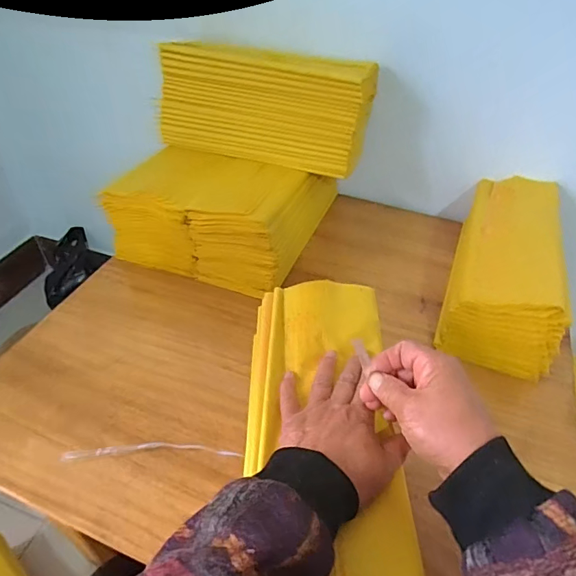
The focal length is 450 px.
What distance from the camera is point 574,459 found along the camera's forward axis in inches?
18.66

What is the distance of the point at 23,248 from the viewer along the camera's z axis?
1250mm

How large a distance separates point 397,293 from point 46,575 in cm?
77.9

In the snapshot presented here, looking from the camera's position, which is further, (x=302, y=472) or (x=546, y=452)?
(x=546, y=452)

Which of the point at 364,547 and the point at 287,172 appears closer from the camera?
the point at 364,547

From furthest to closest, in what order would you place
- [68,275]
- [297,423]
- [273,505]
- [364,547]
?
[68,275] > [297,423] > [364,547] > [273,505]

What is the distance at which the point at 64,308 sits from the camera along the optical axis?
61.9cm

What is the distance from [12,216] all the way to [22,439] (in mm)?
912

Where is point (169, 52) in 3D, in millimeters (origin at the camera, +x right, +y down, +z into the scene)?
(-180, -359, 678)

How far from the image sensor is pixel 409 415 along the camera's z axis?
318mm

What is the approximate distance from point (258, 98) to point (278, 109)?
0.037 meters

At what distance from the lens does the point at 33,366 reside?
0.550 m

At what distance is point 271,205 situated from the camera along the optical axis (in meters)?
0.594

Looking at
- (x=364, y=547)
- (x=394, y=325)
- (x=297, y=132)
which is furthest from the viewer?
(x=297, y=132)

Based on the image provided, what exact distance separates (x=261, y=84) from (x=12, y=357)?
51.1cm

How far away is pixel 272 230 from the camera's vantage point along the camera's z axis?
1.879 feet

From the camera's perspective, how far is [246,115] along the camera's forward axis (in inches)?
27.55

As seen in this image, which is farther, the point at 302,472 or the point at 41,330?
the point at 41,330

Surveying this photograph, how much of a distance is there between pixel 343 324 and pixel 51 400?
0.351m

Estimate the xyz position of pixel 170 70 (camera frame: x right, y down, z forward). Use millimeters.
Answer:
(-182, -338, 691)

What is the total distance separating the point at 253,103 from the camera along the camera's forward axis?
68.8 centimetres

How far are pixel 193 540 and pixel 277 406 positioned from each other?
0.150m

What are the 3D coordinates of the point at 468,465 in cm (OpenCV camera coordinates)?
(11.5, 11.3, 28.4)
